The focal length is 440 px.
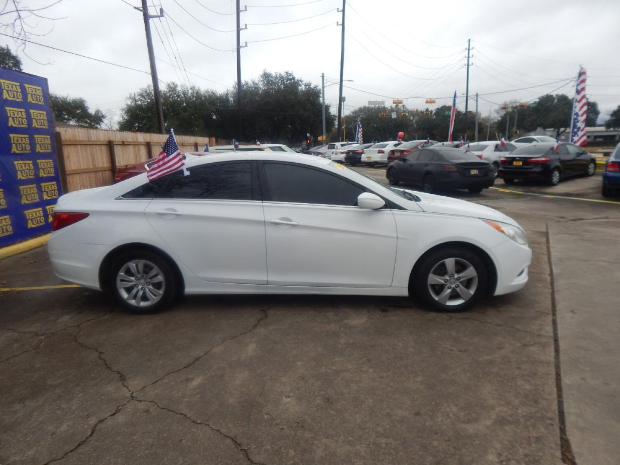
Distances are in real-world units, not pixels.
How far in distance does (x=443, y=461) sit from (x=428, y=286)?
2.03m

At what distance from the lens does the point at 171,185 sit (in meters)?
4.38

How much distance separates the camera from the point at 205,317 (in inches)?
170

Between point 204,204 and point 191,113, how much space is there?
137ft

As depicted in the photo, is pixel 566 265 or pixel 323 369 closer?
pixel 323 369

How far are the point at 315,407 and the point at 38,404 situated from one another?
6.19 ft

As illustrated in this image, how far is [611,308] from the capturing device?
13.9 feet

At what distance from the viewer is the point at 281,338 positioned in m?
3.82

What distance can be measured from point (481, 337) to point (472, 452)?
1508mm

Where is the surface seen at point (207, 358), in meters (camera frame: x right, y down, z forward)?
(-0.82, 1.01, 3.52)

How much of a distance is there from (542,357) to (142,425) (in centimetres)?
293

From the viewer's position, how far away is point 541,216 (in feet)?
31.5

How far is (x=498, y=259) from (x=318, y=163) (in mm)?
1957

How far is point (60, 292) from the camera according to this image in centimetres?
527

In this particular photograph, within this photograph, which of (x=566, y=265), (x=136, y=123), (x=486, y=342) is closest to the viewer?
(x=486, y=342)

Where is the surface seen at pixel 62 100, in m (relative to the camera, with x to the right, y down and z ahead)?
(-29.78, -15.81, 52.66)

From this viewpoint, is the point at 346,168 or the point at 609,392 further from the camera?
the point at 346,168

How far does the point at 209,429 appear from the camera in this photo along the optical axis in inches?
104

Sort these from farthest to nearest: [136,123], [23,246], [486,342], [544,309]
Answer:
1. [136,123]
2. [23,246]
3. [544,309]
4. [486,342]

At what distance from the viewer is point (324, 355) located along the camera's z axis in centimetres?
351

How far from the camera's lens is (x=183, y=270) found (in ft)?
14.1

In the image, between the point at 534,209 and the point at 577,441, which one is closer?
the point at 577,441

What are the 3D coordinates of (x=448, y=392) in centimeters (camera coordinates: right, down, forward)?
(94, 108, 296)
